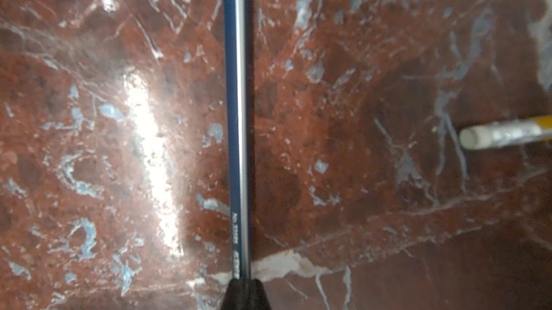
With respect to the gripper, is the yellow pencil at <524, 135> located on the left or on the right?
It's right for the yellow pencil at <524, 135>.
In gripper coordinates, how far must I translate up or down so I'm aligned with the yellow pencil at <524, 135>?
Go 51 mm up.
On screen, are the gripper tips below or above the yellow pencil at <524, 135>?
The gripper tips appear below the yellow pencil at <524, 135> in the picture.
